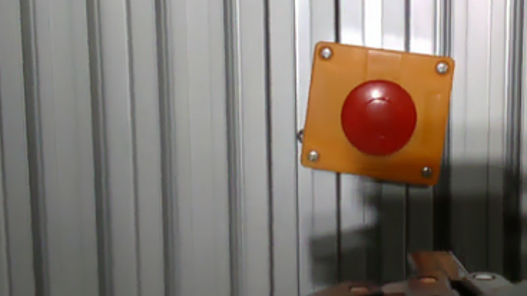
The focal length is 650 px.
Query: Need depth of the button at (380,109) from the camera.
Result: Roughly 13.3 inches
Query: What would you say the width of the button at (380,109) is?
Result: Roughly 1.5 inches
